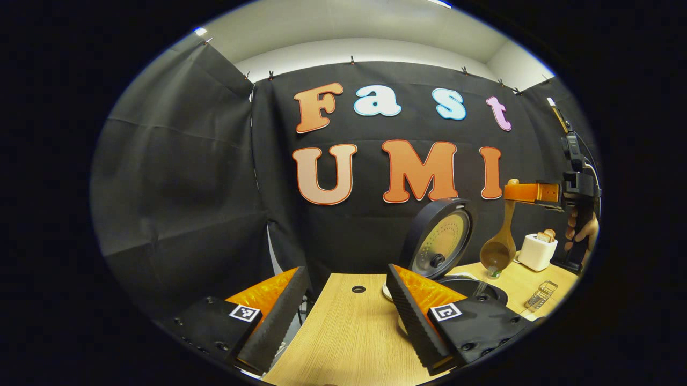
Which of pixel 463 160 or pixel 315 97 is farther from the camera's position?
pixel 315 97

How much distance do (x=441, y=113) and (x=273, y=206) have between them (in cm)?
105.9

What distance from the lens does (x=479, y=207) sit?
673mm

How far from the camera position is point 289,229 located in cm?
91.3

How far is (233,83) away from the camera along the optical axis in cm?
63.0

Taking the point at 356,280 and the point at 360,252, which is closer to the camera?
the point at 356,280

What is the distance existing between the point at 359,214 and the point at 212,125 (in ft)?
2.771

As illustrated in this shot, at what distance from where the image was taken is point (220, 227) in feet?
1.844

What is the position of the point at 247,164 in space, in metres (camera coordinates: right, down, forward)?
(-0.518, -0.185, 0.804)

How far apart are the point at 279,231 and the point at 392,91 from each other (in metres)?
1.063

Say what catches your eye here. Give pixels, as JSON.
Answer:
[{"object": "wooden spoon", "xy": [500, 241]}]

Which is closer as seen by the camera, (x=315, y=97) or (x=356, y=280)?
(x=356, y=280)

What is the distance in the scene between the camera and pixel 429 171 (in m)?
0.703

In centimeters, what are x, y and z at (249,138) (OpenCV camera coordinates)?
(-54.1, -37.1, 83.4)

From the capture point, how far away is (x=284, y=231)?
2.970 ft

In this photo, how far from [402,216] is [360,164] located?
1.089 feet

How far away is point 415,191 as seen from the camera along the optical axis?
0.721 metres

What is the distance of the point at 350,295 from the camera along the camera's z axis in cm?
56.2
